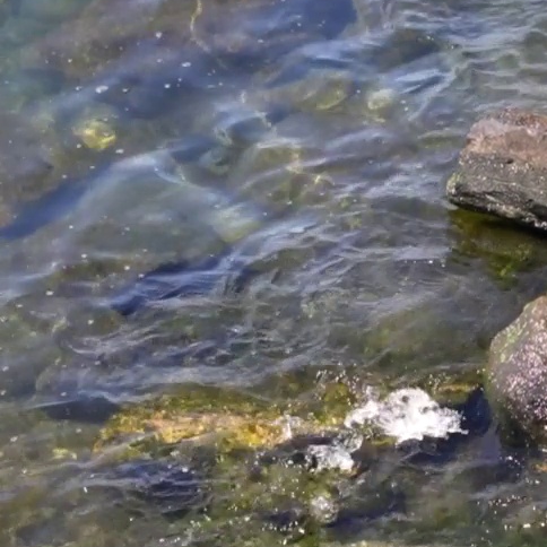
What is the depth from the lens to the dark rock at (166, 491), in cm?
588.3
